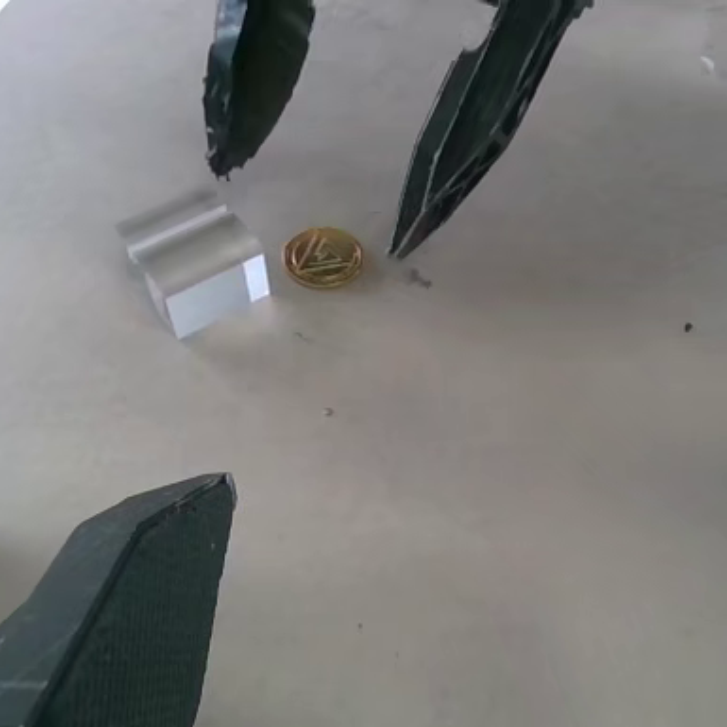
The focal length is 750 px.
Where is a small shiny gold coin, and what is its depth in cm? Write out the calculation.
Position in the image: (321, 255)
Edges: (284, 257), (361, 257)
Size in pixels = 361 - 284 = 77 px
Physical size ≈ 2.2 cm
Depth = focal length × physical size / size in pixels = 750 × 2.2 / 77 = 21.4 cm
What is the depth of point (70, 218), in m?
0.213
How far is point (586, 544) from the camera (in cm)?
17.1
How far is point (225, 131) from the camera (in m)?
0.194
